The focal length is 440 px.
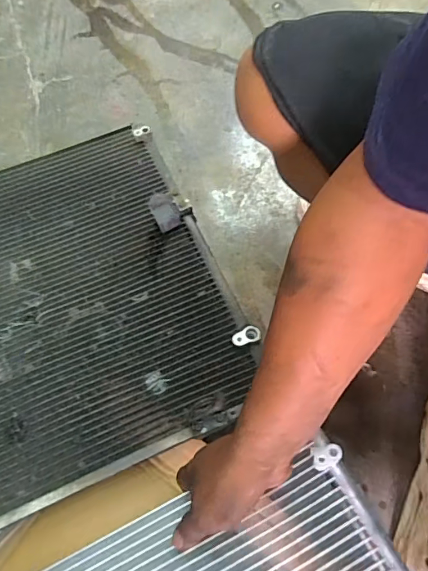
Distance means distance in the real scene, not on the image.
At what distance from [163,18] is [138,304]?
0.606 meters

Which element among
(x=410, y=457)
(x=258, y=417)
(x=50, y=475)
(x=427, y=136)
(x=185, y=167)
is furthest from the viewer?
(x=185, y=167)

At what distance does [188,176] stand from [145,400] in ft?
1.293

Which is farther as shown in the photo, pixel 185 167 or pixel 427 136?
pixel 185 167

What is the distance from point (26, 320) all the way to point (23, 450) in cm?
18.0

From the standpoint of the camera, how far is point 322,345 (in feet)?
1.118

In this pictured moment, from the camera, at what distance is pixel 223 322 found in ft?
2.088

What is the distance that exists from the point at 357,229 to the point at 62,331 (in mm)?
464

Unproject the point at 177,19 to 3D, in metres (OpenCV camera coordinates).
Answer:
(-0.077, -0.538, 0.861)

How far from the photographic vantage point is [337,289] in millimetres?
319

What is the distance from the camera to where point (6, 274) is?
0.660 meters

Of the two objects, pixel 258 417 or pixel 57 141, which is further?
pixel 57 141

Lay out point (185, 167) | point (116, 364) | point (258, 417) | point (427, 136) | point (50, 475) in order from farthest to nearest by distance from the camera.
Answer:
1. point (185, 167)
2. point (116, 364)
3. point (50, 475)
4. point (258, 417)
5. point (427, 136)

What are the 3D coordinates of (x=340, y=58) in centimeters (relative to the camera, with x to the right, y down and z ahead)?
(10.2, -18.5, 35.5)

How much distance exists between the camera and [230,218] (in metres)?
0.756

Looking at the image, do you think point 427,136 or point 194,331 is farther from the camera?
point 194,331

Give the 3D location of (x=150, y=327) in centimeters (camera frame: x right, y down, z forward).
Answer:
(-9.5, 6.0, 63.4)

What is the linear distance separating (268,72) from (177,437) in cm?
43.3

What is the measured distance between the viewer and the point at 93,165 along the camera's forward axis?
739mm

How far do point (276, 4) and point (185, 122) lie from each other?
33.2 cm

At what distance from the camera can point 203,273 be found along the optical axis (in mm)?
671

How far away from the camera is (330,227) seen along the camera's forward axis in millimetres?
312

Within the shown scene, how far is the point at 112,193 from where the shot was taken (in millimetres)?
724
